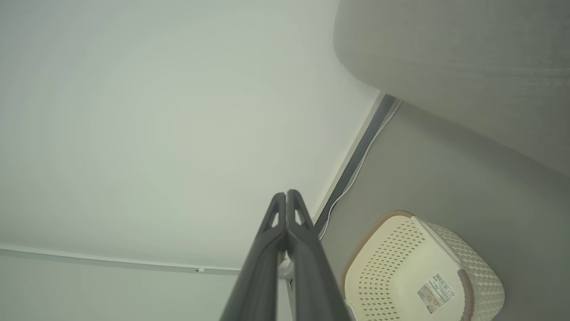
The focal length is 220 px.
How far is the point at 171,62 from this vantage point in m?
0.575

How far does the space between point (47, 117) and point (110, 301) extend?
0.655 metres

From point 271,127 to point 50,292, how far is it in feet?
3.202

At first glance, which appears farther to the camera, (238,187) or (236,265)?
(236,265)

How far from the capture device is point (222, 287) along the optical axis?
3.178 feet

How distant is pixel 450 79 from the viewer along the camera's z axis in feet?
0.642

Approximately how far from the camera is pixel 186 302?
34.12 inches

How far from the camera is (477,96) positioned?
0.589 ft

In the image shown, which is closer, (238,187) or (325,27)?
(325,27)

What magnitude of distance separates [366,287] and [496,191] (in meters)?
0.362

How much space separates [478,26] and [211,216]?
0.883 metres

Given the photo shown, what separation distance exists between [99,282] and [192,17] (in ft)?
3.204

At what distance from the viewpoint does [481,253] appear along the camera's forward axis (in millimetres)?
410

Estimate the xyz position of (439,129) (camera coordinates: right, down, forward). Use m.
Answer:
(0.404, -0.125, 0.557)

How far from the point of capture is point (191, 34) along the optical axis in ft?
1.797

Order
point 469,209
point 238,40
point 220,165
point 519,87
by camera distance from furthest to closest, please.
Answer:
point 220,165, point 238,40, point 469,209, point 519,87

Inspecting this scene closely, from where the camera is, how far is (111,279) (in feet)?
2.762

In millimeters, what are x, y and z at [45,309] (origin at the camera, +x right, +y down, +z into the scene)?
(-806, 448, 693)

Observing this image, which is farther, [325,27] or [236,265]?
[236,265]

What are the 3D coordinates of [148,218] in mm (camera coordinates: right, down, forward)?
(-509, 154, 827)

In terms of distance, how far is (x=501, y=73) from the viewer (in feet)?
0.493

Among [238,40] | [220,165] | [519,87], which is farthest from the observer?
[220,165]

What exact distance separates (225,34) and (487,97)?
1.924 feet
